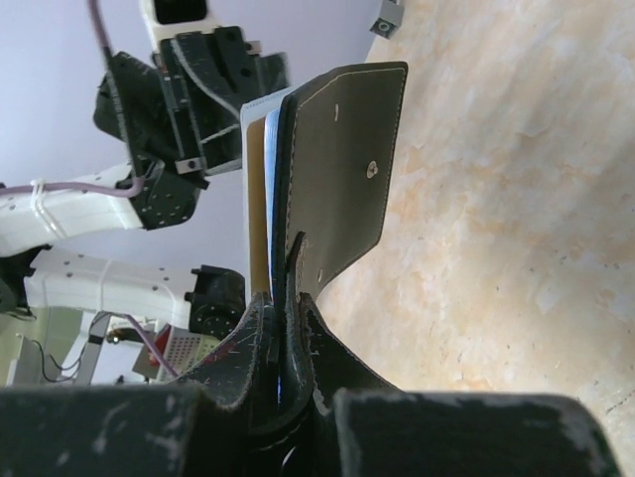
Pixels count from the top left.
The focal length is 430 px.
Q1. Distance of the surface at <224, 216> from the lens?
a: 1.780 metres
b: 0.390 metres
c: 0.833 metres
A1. c

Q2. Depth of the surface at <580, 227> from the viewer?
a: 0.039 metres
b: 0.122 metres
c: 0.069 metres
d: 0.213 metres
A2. d

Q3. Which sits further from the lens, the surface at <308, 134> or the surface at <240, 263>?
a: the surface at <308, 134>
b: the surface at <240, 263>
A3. b

